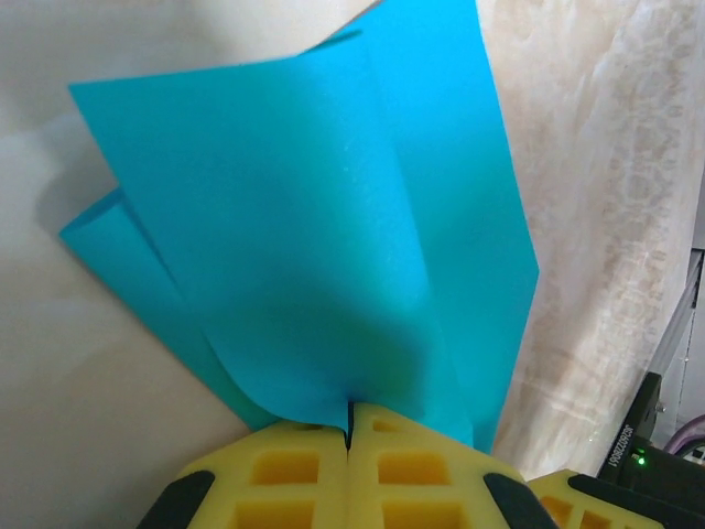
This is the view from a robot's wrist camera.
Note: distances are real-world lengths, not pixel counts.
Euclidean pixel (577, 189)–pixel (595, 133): 2.6 centimeters
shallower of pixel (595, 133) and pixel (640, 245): pixel (595, 133)
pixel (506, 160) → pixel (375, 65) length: 5.7 centimeters
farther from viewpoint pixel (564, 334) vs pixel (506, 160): pixel (564, 334)
